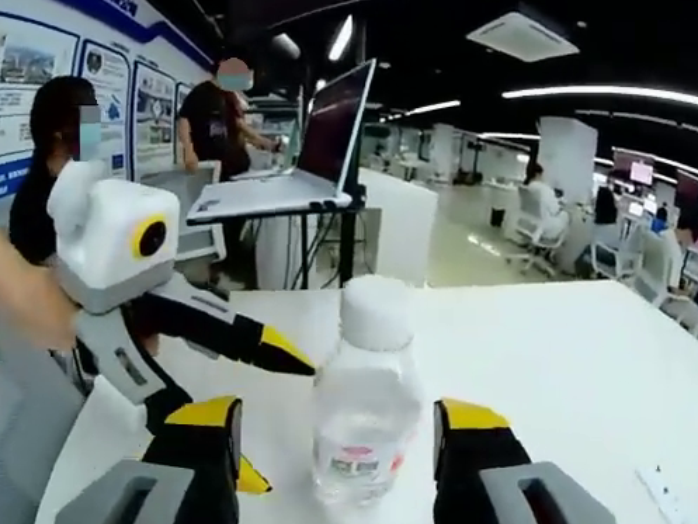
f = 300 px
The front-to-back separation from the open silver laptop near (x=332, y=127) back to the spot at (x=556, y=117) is 334.5 cm.
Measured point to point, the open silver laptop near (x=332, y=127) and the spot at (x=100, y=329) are 51.8 cm apart.
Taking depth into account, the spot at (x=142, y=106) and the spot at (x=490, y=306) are 301.1 cm apart.
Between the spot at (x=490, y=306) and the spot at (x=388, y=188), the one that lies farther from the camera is the spot at (x=388, y=188).
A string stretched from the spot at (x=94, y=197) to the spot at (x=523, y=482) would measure 20.5 cm.
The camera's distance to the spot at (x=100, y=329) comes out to 11.2 cm.
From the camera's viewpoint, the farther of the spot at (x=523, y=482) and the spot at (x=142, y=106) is the spot at (x=142, y=106).
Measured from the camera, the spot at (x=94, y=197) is 11.0 cm away.
